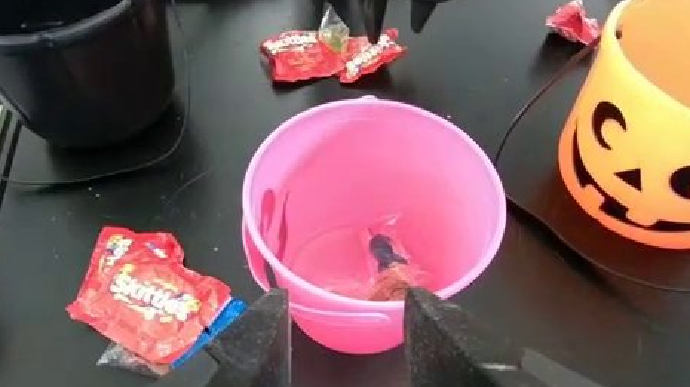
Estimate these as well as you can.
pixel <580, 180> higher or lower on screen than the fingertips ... Higher.
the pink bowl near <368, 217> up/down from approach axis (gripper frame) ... Down 65 millimeters.
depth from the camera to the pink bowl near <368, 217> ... 372 millimeters.
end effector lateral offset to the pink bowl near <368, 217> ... Right 40 millimeters.
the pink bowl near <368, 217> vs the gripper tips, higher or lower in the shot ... Higher.
